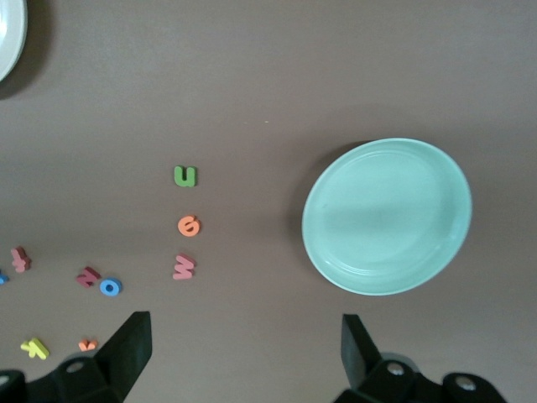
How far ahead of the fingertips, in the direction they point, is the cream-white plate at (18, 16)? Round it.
Roughly 7in ahead of the tips.

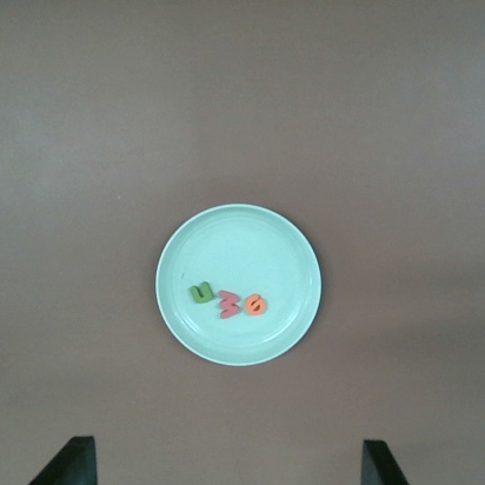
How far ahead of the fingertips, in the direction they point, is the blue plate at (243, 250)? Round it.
Roughly 16in ahead of the tips.

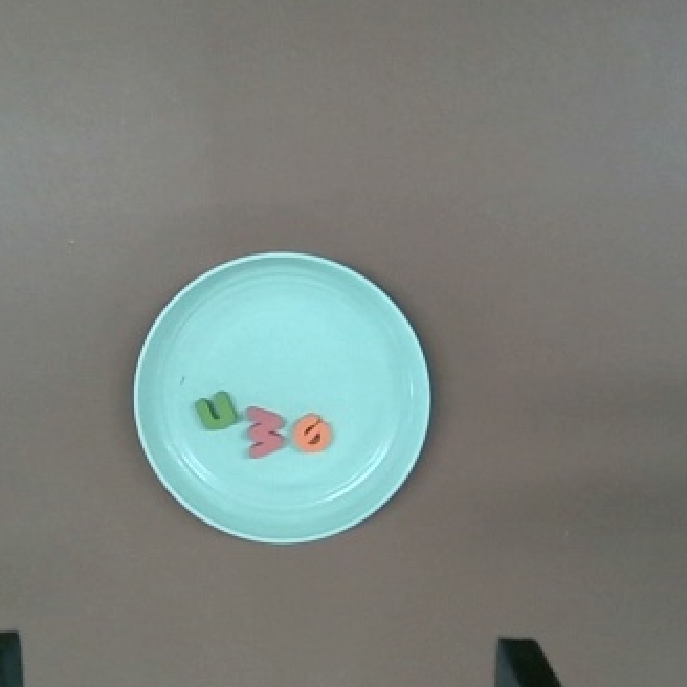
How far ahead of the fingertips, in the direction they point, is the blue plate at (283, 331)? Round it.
Roughly 16in ahead of the tips.

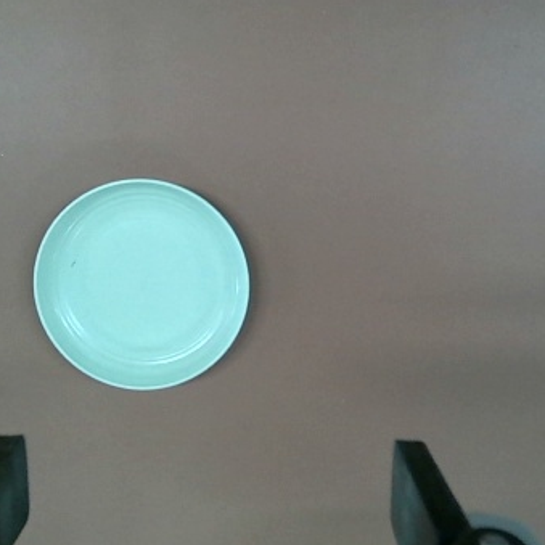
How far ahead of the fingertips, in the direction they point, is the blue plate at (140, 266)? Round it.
Roughly 17in ahead of the tips.

